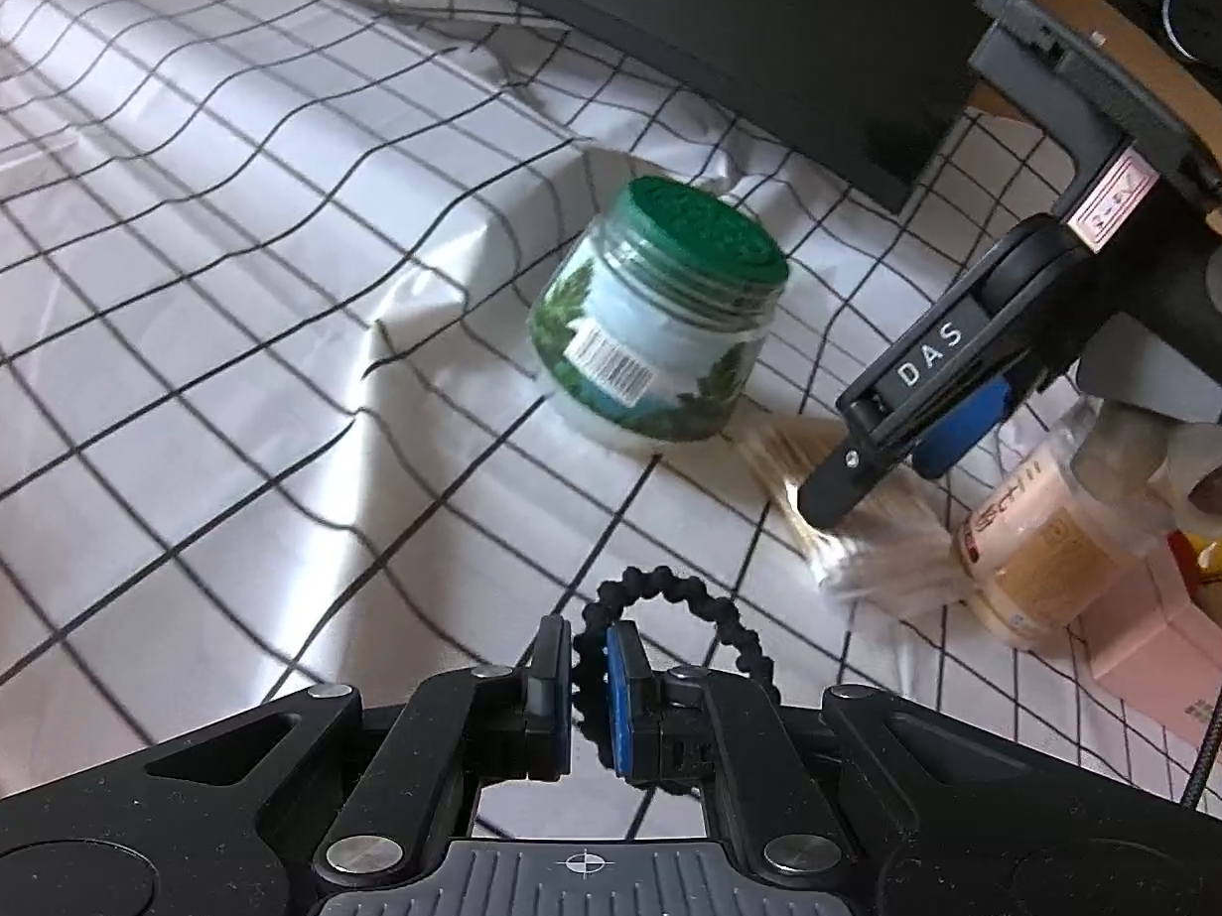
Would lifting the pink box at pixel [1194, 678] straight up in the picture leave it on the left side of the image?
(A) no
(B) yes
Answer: (A) no
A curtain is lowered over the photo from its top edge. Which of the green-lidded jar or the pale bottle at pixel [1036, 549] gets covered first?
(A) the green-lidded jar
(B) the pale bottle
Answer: (A) the green-lidded jar
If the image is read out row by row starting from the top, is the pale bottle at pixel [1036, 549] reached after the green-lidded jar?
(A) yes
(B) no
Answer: (A) yes
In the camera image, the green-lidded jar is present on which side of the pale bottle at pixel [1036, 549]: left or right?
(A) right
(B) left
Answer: (B) left
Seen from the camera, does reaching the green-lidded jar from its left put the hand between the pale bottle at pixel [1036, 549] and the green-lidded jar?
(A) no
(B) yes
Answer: (A) no
